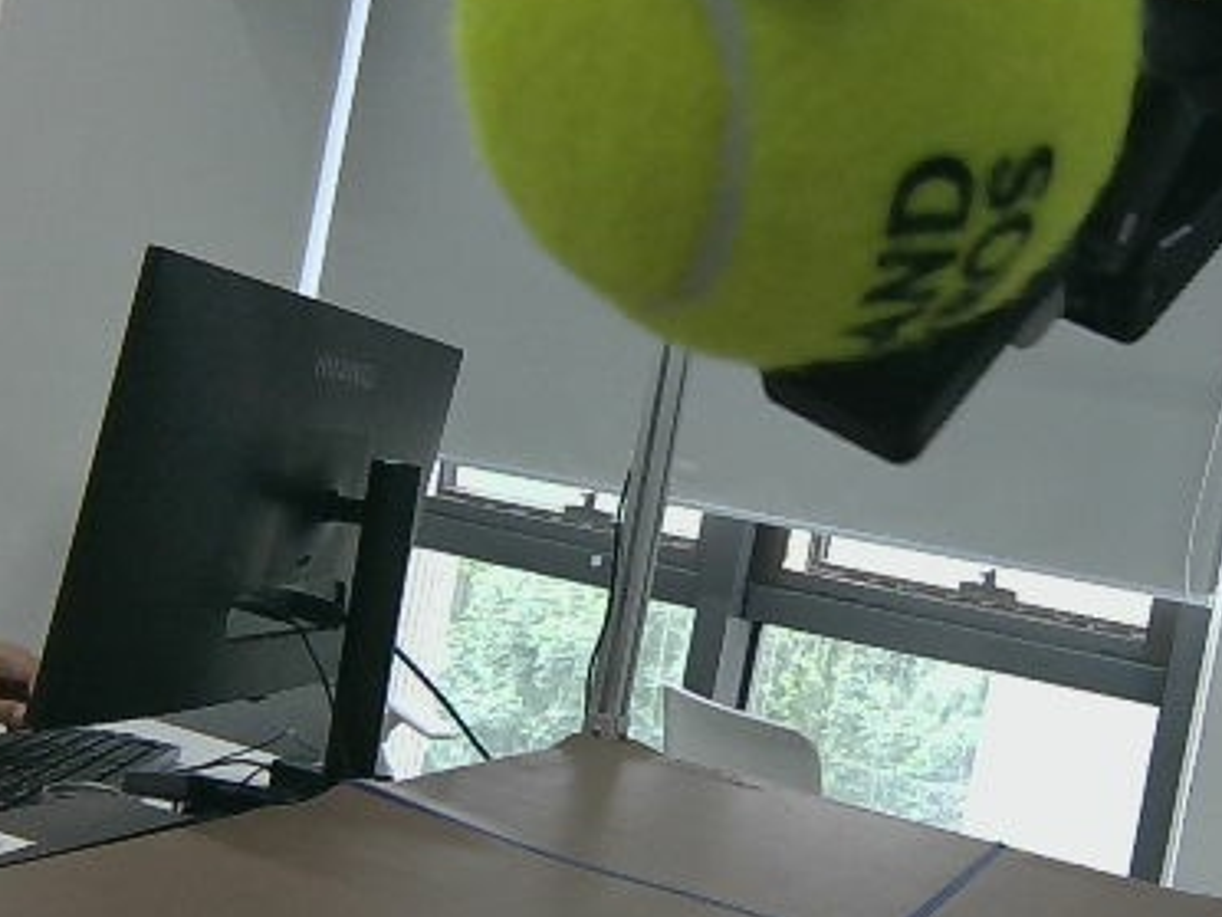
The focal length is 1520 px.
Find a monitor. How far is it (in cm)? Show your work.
Location: (271, 435)
Opposite edges: (209, 704), (294, 292)
Apparent span = √((294 − 209)² + (704 − 292)²) = 421 px
Real span ≈ 31.2 cm
Distance = focal length × real span / apparent span = 1520 × 31.2 / 421 = 112.6 cm
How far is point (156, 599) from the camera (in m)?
1.033
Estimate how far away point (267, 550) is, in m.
1.166
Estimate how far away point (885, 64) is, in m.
0.127
